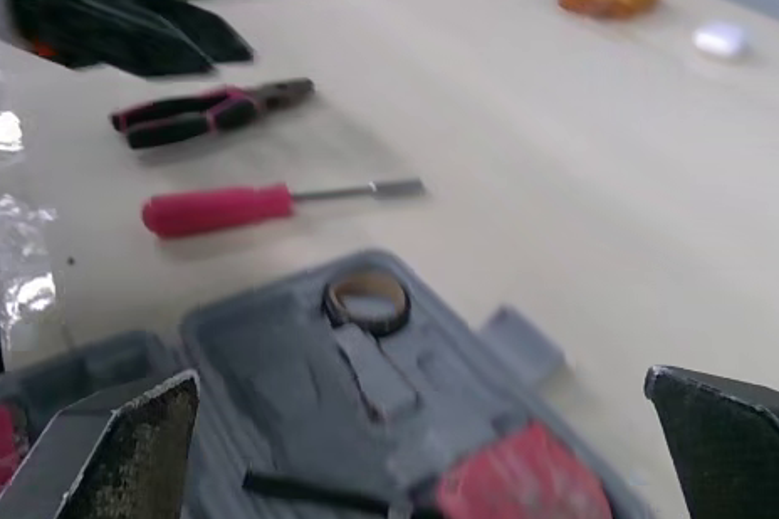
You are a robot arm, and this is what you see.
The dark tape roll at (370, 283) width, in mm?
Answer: 43 mm
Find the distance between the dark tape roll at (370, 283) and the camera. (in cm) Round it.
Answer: 34 cm
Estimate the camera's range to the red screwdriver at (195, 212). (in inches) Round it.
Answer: 15 in
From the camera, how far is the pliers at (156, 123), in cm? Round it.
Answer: 45 cm
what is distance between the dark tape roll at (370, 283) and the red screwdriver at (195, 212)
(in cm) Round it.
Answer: 12 cm
